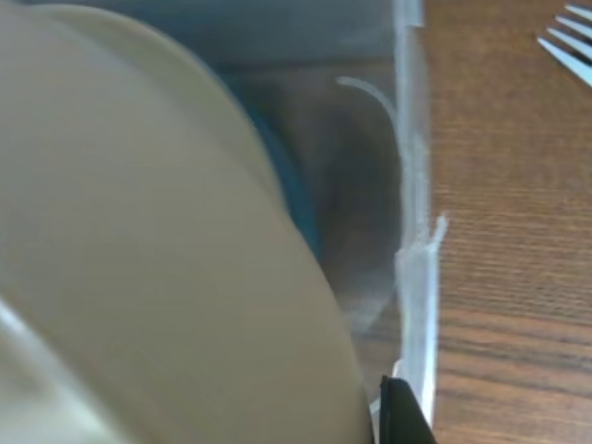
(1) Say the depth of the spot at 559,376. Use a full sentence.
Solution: The z-distance from the camera to the spot at 559,376 is 0.202 m.
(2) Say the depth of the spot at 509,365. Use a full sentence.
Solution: The z-distance from the camera to the spot at 509,365 is 0.209 m.
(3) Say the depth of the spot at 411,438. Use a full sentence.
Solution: The z-distance from the camera to the spot at 411,438 is 0.071 m.
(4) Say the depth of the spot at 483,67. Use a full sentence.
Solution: The z-distance from the camera to the spot at 483,67 is 0.207 m.
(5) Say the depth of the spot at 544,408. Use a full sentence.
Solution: The z-distance from the camera to the spot at 544,408 is 0.205 m.
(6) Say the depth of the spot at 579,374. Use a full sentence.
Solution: The z-distance from the camera to the spot at 579,374 is 0.200 m.
